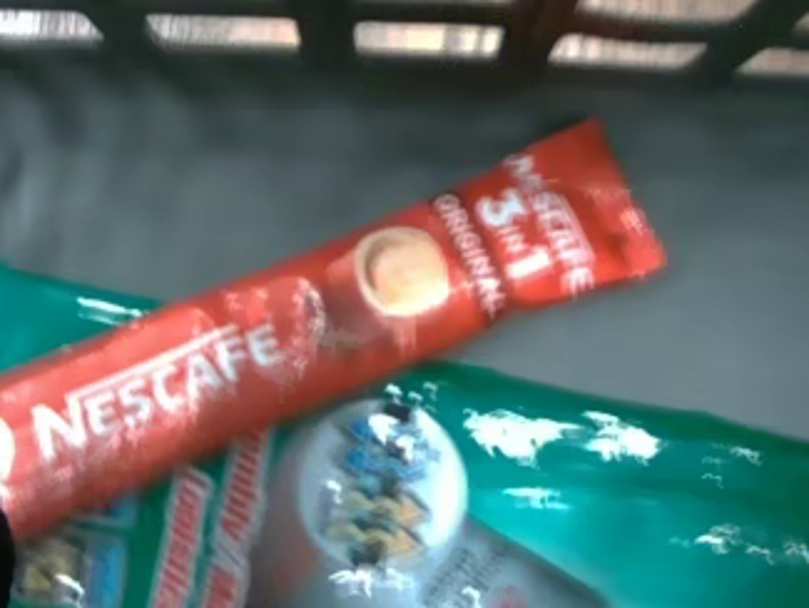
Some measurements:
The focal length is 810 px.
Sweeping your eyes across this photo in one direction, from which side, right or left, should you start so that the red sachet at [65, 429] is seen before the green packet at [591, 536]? left
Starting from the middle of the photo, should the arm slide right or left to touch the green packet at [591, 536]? right
